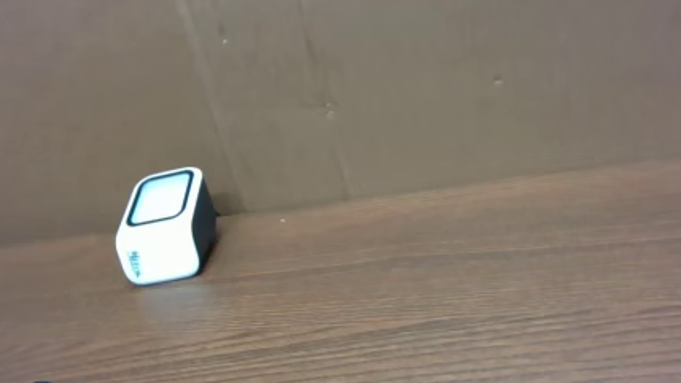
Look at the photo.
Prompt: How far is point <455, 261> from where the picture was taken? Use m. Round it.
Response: 0.47

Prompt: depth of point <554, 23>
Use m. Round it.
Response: 0.54

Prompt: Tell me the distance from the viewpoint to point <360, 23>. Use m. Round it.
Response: 0.58

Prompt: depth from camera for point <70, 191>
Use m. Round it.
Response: 0.77

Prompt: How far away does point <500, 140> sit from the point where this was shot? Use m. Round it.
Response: 0.60

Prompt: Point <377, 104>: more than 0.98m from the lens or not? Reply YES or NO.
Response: NO

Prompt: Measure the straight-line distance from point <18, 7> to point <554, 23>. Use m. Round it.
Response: 0.64

